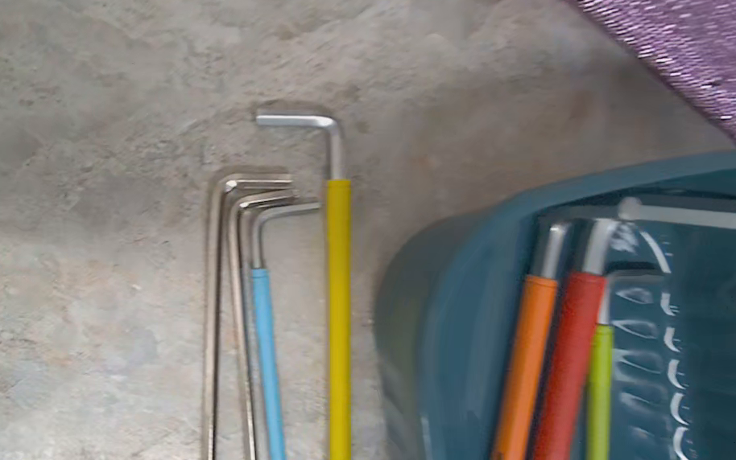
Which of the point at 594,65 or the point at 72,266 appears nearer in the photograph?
the point at 72,266

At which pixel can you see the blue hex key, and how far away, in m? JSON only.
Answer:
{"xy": [269, 373], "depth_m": 0.207}

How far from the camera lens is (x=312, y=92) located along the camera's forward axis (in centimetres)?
20.9

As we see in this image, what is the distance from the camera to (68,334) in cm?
18.3

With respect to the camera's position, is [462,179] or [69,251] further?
[462,179]

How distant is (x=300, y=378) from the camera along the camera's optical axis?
21.7 centimetres

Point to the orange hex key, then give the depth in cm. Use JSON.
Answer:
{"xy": [512, 422], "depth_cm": 24.2}

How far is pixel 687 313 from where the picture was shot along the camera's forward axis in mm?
272

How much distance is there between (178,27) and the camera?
18.8cm

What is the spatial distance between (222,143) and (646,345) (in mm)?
206

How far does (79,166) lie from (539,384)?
0.678 feet

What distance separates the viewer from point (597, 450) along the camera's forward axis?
0.860ft

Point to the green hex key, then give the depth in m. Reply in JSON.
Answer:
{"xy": [596, 457], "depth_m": 0.263}

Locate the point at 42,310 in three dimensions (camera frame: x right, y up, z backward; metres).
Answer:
(-0.119, -0.028, -0.179)

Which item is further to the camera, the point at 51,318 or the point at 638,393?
the point at 638,393

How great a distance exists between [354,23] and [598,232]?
12.9 centimetres

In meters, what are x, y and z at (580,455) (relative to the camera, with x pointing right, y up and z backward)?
(0.089, -0.092, -0.266)

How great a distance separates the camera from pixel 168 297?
19.5 cm

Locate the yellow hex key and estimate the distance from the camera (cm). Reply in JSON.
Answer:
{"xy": [338, 364], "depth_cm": 21.5}

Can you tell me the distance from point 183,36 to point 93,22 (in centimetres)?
3.2

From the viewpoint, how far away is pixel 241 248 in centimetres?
20.3
